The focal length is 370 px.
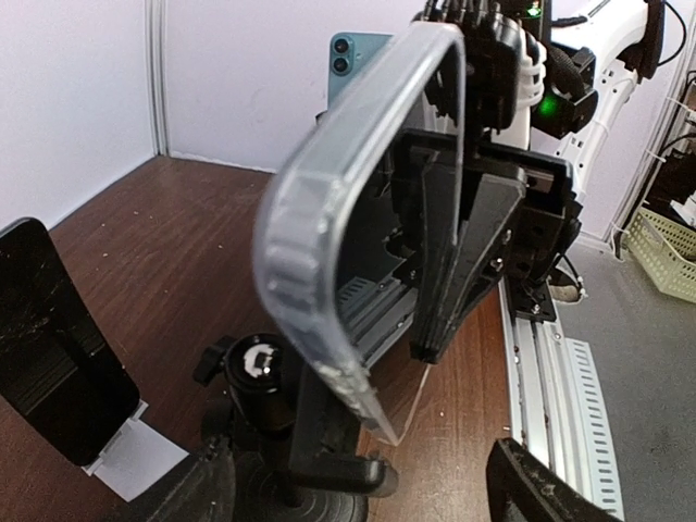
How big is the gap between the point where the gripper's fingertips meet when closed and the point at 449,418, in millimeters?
259

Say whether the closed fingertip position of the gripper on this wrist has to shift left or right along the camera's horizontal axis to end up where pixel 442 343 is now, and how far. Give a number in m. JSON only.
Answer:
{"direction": "right", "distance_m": 0.031}

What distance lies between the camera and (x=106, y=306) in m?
0.364

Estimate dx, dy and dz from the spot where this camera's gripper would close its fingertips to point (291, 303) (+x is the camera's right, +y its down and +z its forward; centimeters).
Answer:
(-0.9, -4.9, -5.0)

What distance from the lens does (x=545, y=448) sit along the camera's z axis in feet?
0.981

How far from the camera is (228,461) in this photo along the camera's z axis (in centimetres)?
9.3

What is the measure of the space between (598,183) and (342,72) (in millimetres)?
565

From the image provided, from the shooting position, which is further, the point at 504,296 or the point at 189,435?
the point at 504,296

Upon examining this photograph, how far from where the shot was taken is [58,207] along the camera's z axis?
49.2 cm

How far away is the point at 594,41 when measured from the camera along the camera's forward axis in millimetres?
225

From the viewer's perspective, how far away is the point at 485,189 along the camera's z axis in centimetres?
14.3

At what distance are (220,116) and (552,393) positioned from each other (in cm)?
76.8

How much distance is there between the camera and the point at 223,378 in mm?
323

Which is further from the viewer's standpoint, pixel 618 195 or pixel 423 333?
pixel 618 195

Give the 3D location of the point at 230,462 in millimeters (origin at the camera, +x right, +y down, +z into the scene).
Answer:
(-37, 56, 93)

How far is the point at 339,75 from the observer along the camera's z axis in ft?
0.991

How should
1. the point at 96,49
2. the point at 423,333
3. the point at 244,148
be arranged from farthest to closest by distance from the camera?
the point at 244,148 > the point at 96,49 > the point at 423,333

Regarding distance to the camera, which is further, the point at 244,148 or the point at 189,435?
the point at 244,148

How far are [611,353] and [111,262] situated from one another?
68.8 cm

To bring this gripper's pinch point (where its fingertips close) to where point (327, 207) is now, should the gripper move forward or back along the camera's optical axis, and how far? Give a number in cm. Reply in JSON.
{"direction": "back", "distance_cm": 5.3}

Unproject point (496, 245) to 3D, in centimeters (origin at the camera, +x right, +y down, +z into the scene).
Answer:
(5.7, -1.1, 14.2)

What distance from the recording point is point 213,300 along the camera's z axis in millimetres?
399

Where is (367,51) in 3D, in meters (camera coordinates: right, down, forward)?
(0.008, -0.193, 0.282)

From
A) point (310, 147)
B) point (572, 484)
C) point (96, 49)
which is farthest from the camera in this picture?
point (96, 49)

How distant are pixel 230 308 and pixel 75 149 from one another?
18.09 inches

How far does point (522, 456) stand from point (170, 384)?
12.71 inches

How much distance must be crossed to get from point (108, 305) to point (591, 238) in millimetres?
826
